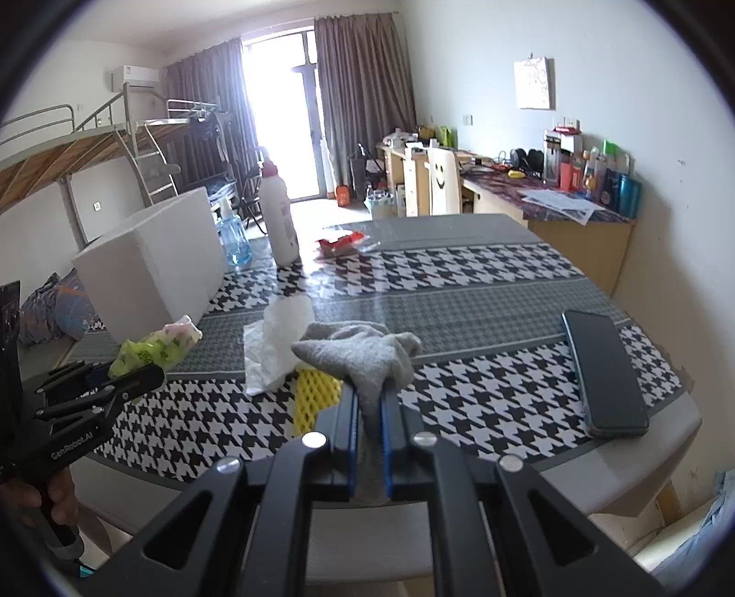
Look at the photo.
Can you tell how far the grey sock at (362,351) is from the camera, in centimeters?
12.5cm
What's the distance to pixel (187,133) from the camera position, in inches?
100.2in
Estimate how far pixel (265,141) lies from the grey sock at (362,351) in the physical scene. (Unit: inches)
161.5in
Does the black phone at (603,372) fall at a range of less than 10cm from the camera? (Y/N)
N
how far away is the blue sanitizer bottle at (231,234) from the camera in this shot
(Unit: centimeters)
44.1cm
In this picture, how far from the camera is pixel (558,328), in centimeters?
26.5cm
